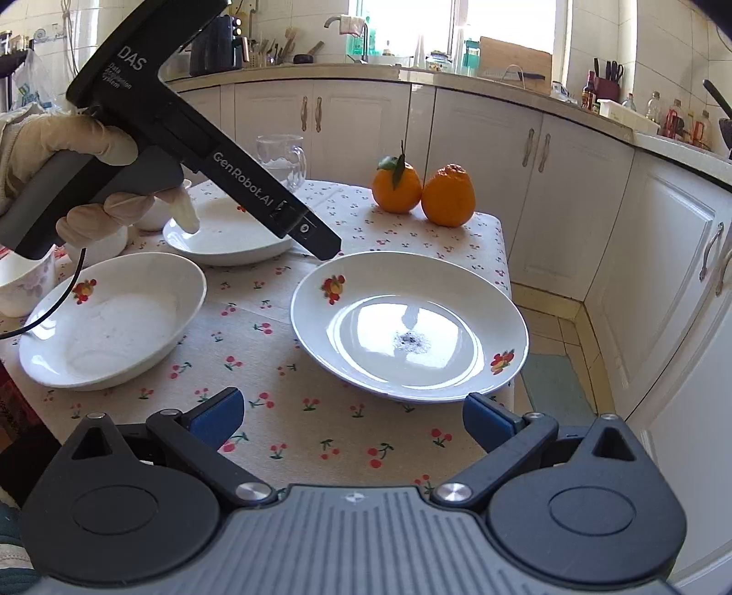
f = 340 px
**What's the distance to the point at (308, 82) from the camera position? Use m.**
1.061

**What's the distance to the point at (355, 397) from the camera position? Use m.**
0.220

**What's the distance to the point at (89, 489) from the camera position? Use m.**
0.045

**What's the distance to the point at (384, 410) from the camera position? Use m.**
0.213

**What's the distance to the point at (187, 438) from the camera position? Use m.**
0.073

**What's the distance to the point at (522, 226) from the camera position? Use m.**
1.120

